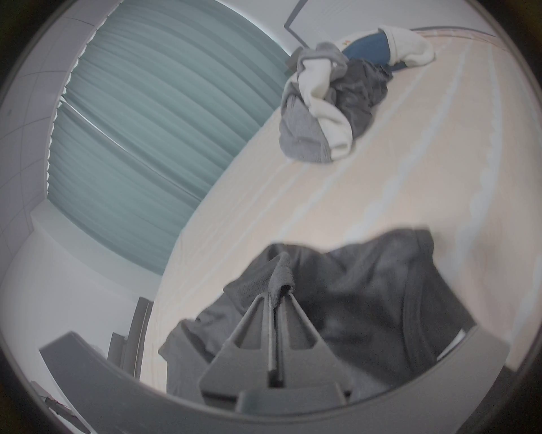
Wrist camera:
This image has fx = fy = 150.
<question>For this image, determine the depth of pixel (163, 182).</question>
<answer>131.5 centimetres</answer>
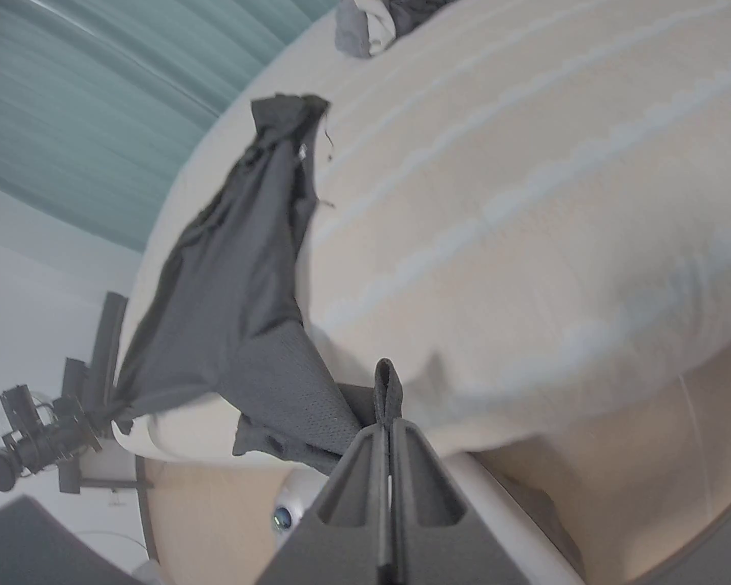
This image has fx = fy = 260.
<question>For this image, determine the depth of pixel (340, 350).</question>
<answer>16.3 centimetres</answer>
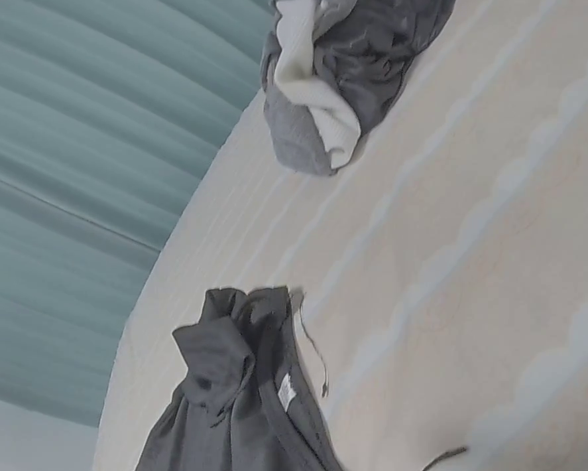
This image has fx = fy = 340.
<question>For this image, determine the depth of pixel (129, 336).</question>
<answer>118.4 centimetres</answer>
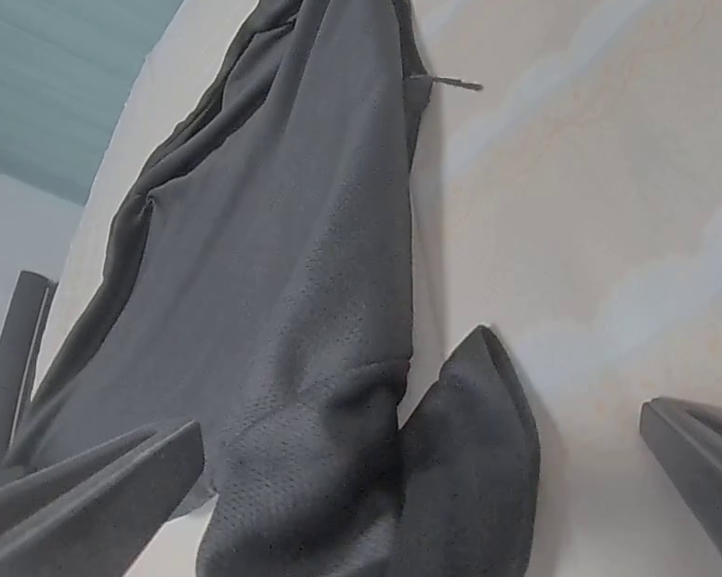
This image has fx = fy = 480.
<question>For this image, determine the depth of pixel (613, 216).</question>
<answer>10.4 centimetres</answer>
